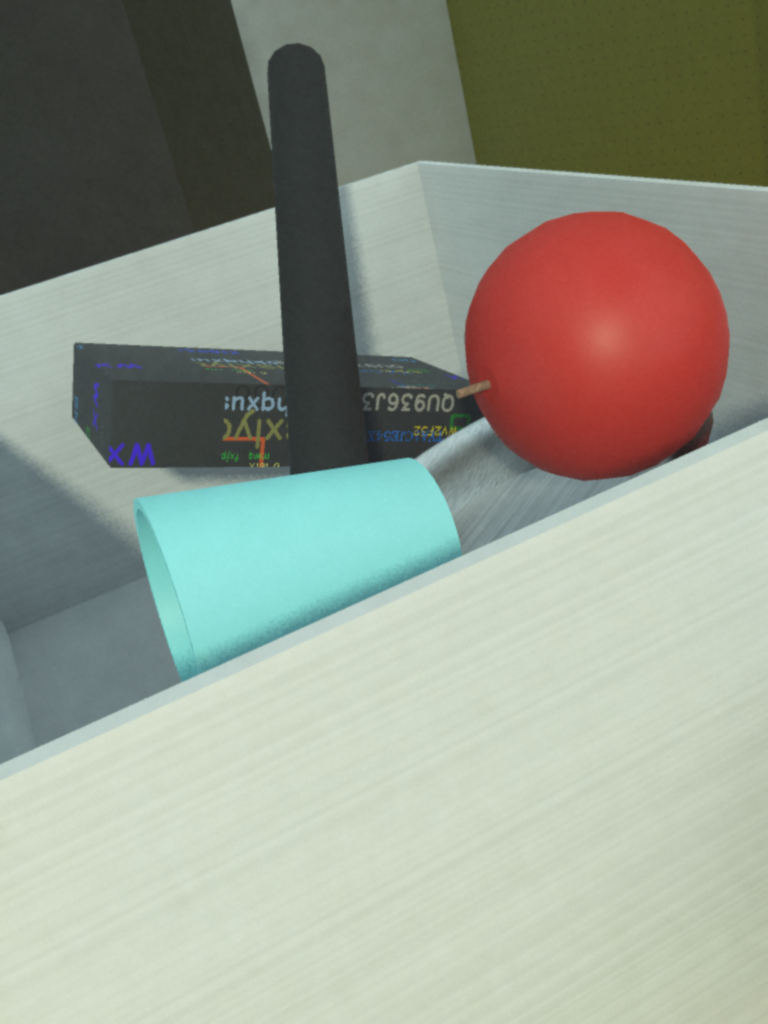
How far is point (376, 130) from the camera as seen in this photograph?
13.203ft

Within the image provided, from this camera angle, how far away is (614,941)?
8.74 inches

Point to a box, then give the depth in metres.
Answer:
(244, 406), 0.423 metres

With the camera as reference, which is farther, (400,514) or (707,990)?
(400,514)

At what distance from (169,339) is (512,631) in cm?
39.8

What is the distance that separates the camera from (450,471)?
0.404m

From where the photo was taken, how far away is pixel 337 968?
7.52 inches

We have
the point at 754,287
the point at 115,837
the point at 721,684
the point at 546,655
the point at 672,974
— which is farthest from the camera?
the point at 754,287

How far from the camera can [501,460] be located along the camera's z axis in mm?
397

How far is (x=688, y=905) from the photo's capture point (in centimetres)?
22.9

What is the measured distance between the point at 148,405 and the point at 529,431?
0.174m

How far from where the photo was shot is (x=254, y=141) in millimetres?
2029

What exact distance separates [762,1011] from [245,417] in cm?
27.8

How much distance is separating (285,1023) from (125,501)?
1.314 feet

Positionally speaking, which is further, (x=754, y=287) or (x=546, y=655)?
(x=754, y=287)

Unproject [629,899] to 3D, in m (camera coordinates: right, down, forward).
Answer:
(0.052, 0.082, 0.220)

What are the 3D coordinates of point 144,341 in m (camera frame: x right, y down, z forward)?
(-0.123, -0.088, 0.535)

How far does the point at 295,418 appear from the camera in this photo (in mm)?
328
